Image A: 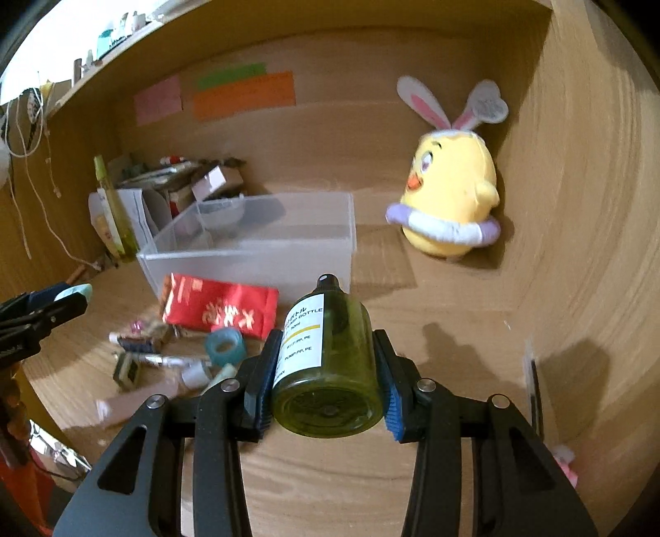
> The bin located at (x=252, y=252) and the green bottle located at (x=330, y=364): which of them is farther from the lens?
The bin
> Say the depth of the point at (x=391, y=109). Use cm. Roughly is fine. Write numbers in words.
Thirty-four centimetres
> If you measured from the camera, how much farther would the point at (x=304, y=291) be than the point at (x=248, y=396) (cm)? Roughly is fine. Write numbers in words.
Twenty centimetres
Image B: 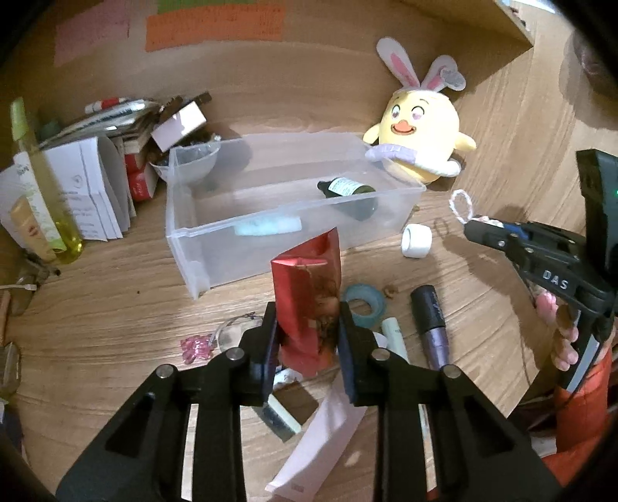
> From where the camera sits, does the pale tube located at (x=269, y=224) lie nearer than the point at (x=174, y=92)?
Yes
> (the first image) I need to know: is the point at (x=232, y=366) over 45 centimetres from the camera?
No
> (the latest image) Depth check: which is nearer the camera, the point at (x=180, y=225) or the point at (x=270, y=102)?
The point at (x=180, y=225)
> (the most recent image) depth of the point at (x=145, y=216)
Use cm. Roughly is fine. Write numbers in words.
Twenty-six centimetres
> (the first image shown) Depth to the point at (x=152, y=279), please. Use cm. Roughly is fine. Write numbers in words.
Twenty-seven centimetres
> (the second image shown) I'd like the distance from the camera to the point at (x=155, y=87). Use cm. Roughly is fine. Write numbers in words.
Twenty-four centimetres
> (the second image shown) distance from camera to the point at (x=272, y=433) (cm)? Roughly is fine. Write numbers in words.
Thirteen centimetres
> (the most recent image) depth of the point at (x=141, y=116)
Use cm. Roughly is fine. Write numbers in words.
Nineteen centimetres
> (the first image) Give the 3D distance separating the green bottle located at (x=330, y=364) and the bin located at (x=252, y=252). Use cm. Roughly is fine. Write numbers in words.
Eighteen centimetres
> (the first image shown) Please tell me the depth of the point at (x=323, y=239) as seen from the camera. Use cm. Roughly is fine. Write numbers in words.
Forty centimetres
